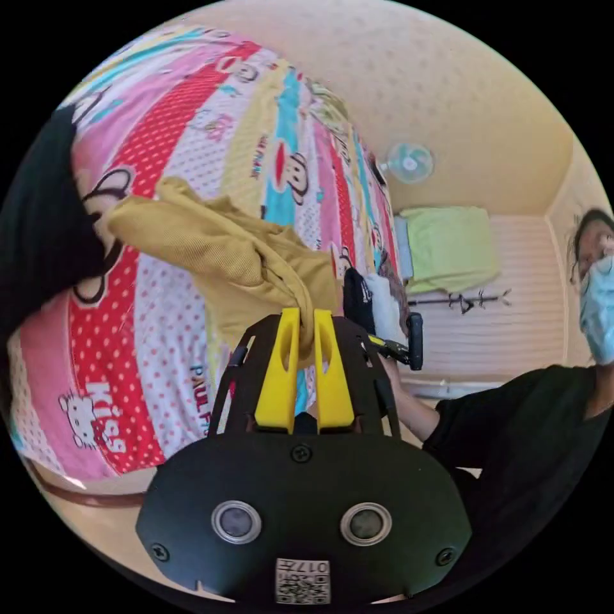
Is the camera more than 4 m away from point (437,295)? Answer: no
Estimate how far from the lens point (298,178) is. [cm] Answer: 39.1 cm
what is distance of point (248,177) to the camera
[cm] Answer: 27.7 cm
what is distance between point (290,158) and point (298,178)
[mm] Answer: 62 mm
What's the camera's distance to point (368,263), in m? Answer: 0.687 m
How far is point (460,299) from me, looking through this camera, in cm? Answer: 156.8 cm
